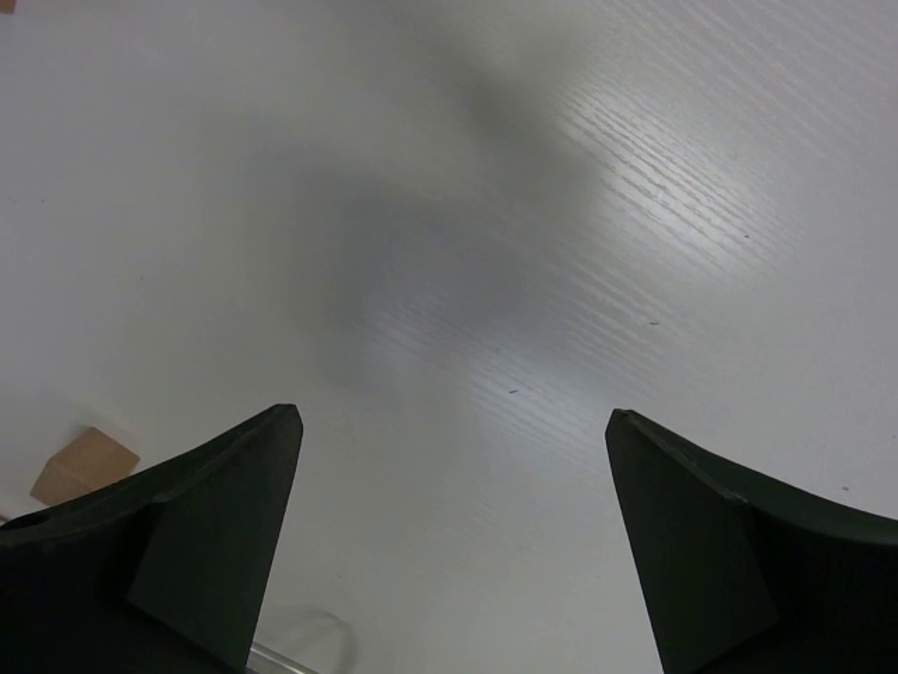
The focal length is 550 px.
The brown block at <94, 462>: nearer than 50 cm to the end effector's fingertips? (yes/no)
yes
